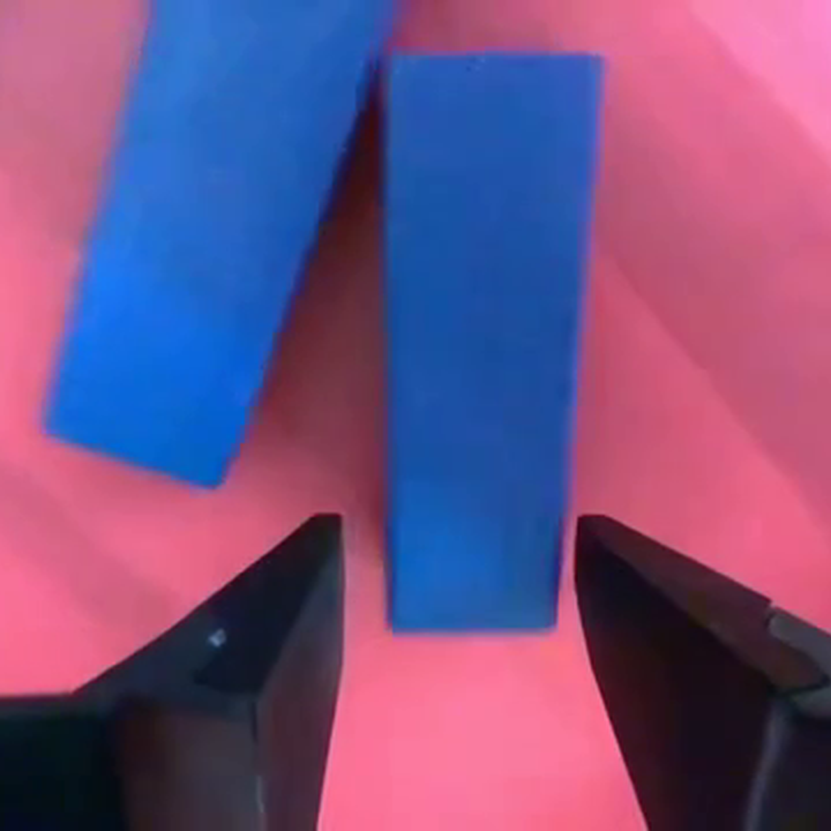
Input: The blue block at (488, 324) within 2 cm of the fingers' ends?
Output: nope
